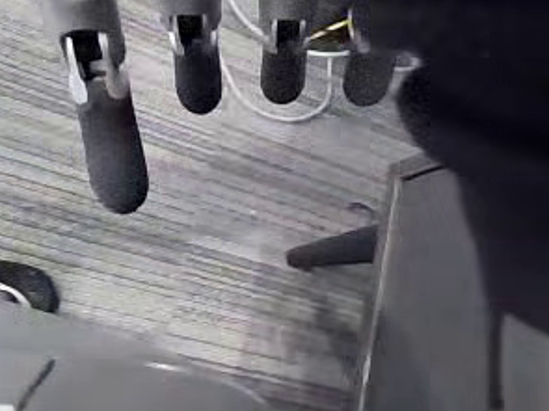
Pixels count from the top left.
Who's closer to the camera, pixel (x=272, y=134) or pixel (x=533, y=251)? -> pixel (x=533, y=251)
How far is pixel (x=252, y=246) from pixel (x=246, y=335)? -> about 3.9 inches
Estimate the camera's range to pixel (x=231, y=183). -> about 25.4 inches
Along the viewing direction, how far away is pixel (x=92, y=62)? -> about 5.1 inches
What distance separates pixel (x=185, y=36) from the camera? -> about 6.9 inches
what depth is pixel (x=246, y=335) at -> about 25.2 inches
